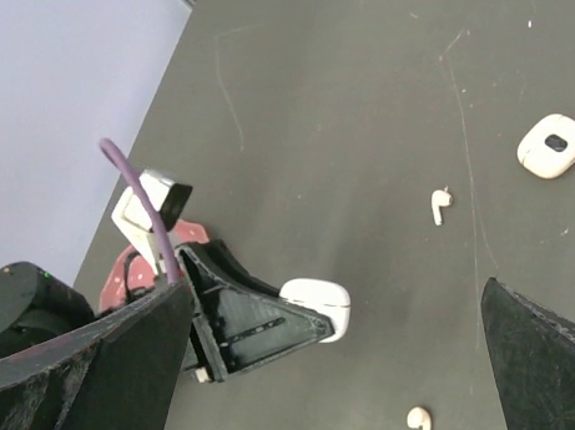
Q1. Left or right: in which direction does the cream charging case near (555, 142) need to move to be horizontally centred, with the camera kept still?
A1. left

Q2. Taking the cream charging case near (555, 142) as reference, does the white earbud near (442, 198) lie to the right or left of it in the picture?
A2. left

